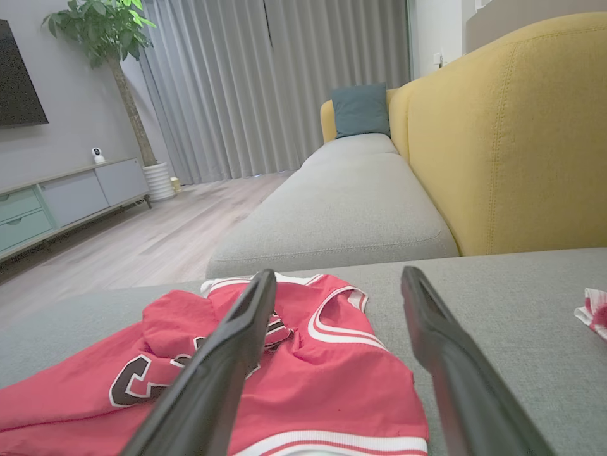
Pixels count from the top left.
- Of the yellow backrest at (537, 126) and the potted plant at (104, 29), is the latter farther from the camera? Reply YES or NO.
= YES
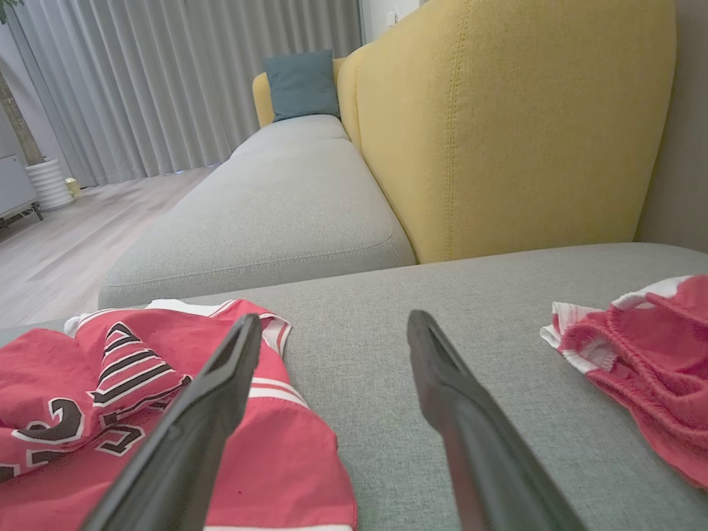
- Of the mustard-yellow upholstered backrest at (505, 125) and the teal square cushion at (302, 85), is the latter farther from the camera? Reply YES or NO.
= YES
